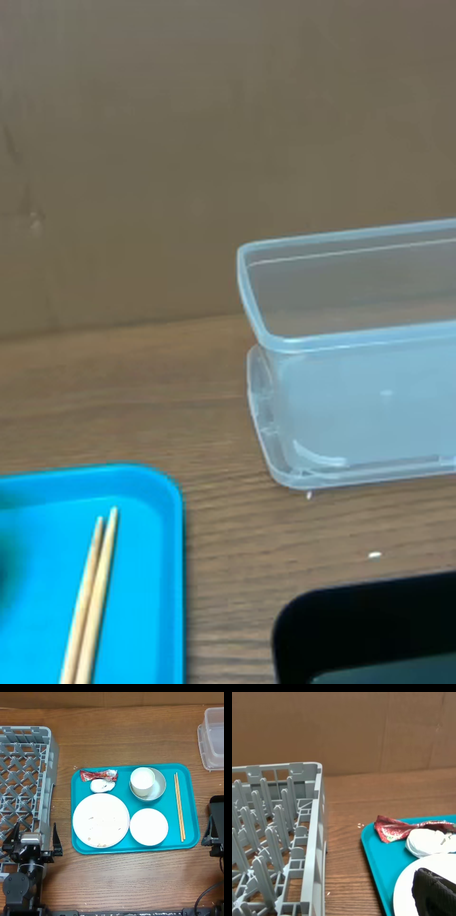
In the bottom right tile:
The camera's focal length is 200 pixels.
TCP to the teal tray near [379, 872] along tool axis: 15 centimetres
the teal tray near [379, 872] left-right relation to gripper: right
